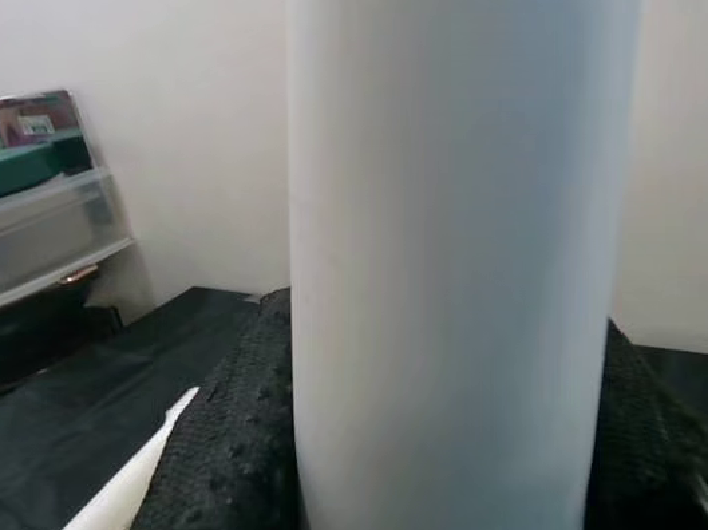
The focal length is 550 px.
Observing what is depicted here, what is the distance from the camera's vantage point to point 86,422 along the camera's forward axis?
639 millimetres

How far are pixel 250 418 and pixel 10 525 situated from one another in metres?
0.57

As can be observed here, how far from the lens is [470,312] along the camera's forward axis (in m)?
0.05

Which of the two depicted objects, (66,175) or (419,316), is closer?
(419,316)

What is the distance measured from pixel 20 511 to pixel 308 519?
57.4 cm

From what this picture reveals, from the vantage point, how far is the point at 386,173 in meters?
0.06

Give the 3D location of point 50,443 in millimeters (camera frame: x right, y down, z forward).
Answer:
(-332, 195, 607)

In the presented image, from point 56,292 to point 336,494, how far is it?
93.6cm

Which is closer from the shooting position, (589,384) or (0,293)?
(589,384)

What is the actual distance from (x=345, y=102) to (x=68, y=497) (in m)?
0.58

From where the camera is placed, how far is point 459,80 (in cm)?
5.3

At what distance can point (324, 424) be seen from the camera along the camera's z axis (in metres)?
0.06

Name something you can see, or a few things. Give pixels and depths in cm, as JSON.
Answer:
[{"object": "leg", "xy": [465, 236], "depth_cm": 5.4}]

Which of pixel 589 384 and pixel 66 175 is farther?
pixel 66 175

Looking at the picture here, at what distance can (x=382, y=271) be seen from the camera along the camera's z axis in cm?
5.5

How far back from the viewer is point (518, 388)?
5.4 cm

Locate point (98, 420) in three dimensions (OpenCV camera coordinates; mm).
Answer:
(-293, 179, 636)

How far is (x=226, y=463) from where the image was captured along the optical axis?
0.189 feet
